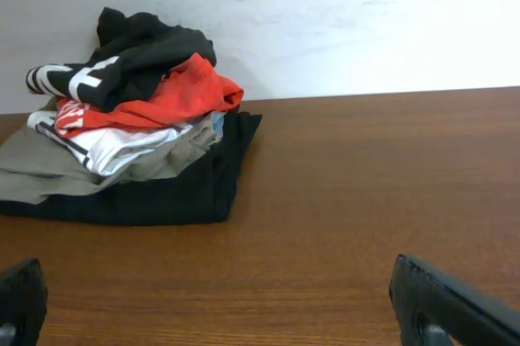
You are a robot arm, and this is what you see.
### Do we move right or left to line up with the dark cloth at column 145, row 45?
That's left.

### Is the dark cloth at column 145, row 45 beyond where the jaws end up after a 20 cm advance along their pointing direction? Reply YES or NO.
YES

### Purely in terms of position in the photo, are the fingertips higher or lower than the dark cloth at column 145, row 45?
In the photo, the fingertips appear lower than the dark cloth at column 145, row 45.

